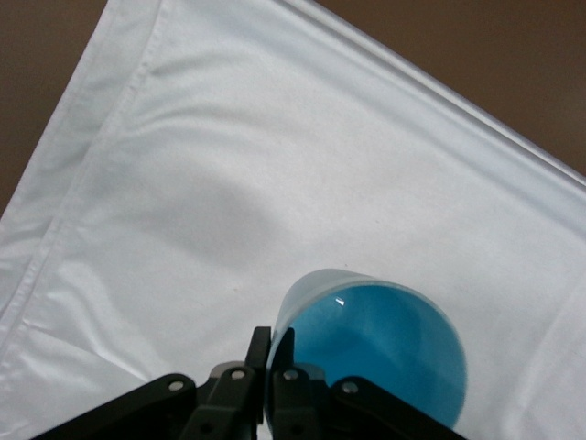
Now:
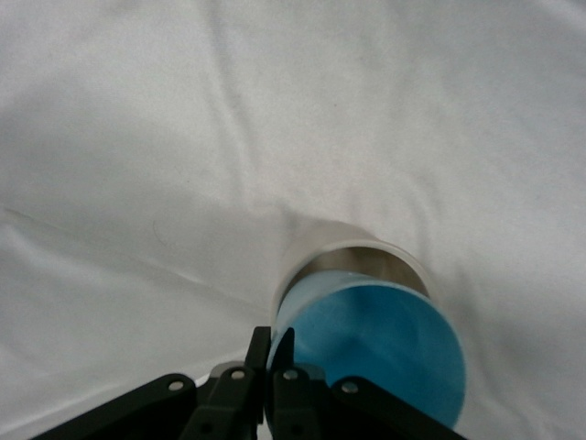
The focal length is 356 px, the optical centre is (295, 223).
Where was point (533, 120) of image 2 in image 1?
out of view
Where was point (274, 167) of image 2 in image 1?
hidden
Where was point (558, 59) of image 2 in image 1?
out of view
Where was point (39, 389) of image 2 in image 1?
out of view
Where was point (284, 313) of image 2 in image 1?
moved
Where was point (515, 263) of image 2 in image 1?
out of view
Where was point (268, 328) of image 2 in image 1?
on the gripper
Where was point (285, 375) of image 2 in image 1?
on the gripper
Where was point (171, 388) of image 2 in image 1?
on the gripper
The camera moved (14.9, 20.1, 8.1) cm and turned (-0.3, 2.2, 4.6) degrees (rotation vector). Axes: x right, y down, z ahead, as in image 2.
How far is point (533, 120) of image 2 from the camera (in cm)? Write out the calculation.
In image 1: out of view, so can't triangulate
Estimated depth ≈ 26.8 cm
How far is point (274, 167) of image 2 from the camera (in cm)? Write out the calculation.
In image 1: hidden, so can't triangulate
Estimated depth ≈ 26.5 cm
